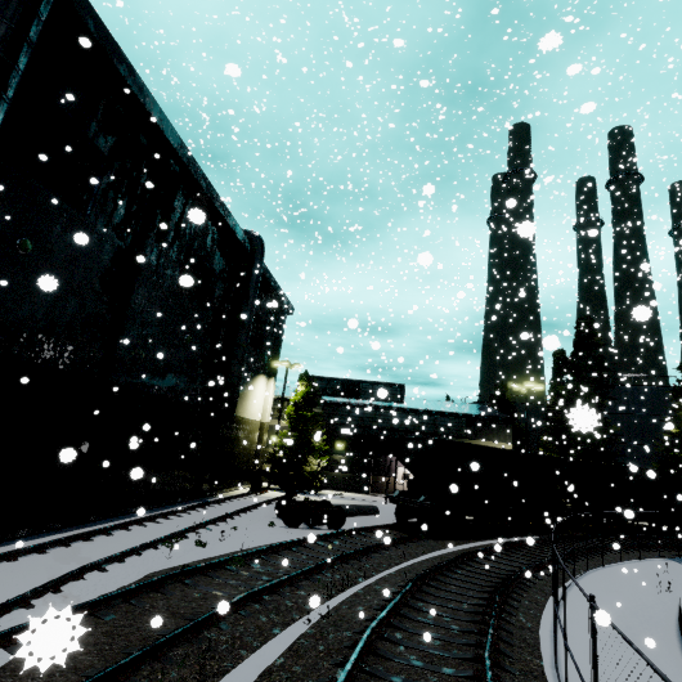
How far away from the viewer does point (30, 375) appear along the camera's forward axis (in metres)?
13.2

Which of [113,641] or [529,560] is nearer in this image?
[113,641]

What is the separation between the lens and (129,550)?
11.4 metres

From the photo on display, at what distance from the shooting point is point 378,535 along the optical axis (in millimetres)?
6115

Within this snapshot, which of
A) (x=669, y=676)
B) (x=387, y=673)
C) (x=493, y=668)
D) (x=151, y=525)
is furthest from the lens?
(x=151, y=525)

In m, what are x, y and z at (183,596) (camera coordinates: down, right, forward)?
(5.49, -3.37, 9.17)

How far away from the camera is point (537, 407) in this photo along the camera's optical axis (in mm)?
62498

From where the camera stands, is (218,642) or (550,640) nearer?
(218,642)

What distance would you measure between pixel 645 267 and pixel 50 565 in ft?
44.5

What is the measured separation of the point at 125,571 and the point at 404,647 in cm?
693

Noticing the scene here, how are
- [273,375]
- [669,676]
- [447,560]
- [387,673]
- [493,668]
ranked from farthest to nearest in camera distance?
[273,375] > [447,560] > [669,676] > [493,668] > [387,673]

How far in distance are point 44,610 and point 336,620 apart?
5.40 m

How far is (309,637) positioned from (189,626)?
2228 mm

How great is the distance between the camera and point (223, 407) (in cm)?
2405

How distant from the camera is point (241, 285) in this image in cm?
2748

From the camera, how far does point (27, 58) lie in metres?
10.1

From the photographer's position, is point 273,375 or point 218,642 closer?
point 218,642

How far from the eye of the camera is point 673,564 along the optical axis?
1934 centimetres

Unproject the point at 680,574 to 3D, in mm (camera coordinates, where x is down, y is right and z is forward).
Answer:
(10160, 14791, 17398)

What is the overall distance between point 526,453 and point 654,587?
30.9 ft

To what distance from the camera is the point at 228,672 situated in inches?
259

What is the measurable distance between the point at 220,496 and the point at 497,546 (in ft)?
43.8

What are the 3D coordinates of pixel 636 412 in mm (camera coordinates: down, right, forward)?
(7529, 31312, 42183)
